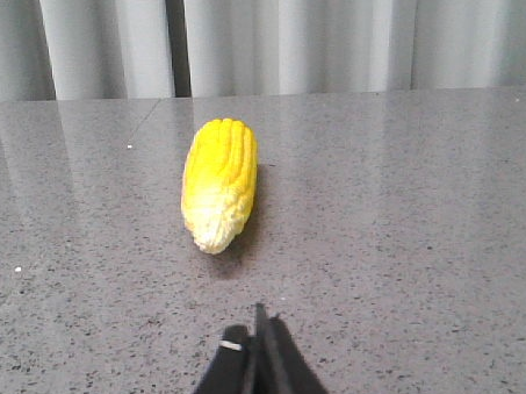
Q1. Which way must you shift to be aligned with the corn @ (x=220, y=181): left or right?
A1. Left

Q2. Along the approach direction, how far is the corn @ (x=220, y=181) past the fingertips?
A2. 225 mm

